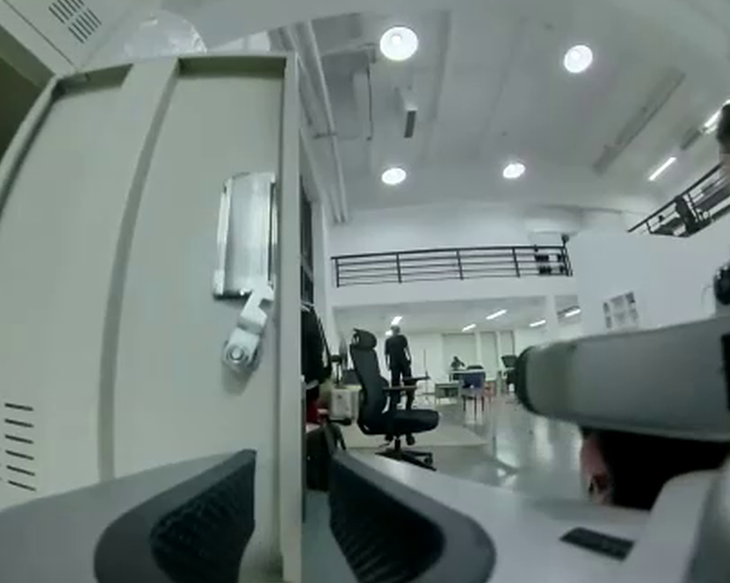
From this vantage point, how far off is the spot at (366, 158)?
Roughly 5.99 m

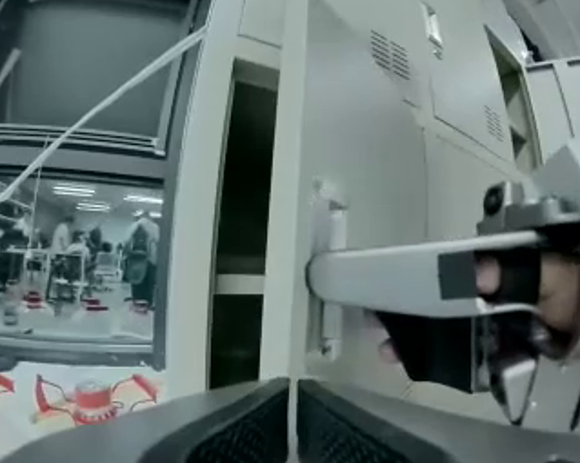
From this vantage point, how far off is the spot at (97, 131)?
Roughly 0.81 m

